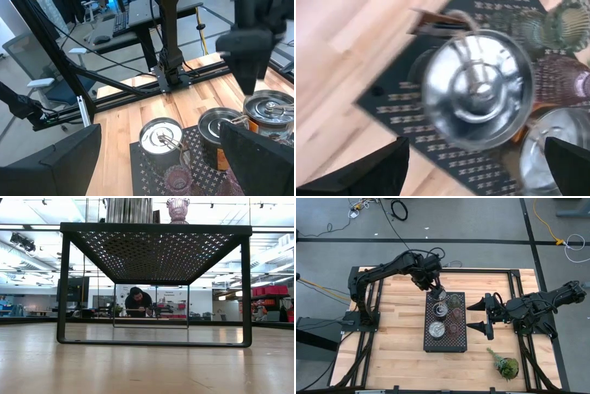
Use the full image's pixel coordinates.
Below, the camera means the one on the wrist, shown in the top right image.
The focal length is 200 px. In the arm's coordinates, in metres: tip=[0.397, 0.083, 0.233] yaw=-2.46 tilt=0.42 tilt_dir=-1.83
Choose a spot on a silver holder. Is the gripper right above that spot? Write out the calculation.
Silver holder: at (475, 92)
Spot straight below the gripper: (460, 135)
Offset right in the image ≈ 0.008 m
Offset up in the image ≈ 0.029 m
Image right, in the arm's axes = (cos(yaw), sin(yaw)) = (cos(-2.46), sin(-2.46)) = (-0.777, -0.630)
Image up, in the arm's axes = (-sin(yaw), cos(yaw)) = (0.630, -0.777)
Move = offset right × image right + offset up × image up = 0.008 × (-0.777, -0.630) + 0.029 × (0.630, -0.777) = (0.012, -0.028) m
Goal = tip + move = (0.397, 0.083) + (0.012, -0.028) = (0.409, 0.055) m
Length of the move = √(0.012² + (-0.028)²) = 0.030 m
Lined up (within 0.02 m)? 0.030 ≥ 0.02, so no
